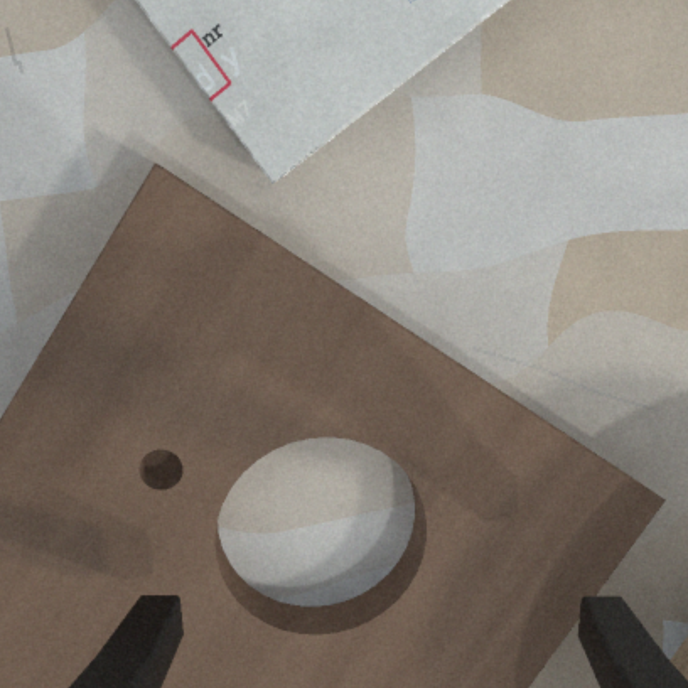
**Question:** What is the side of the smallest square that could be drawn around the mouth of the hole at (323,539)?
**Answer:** 4.5 centimeters

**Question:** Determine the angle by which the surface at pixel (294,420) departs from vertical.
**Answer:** 90°

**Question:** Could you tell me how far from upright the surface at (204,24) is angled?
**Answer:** 79°

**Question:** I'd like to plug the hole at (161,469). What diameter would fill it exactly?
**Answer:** 0.9 centimeters

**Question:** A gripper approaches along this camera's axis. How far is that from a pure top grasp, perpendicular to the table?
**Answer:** 12°

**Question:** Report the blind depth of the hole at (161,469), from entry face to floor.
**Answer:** 0.6 centimeters

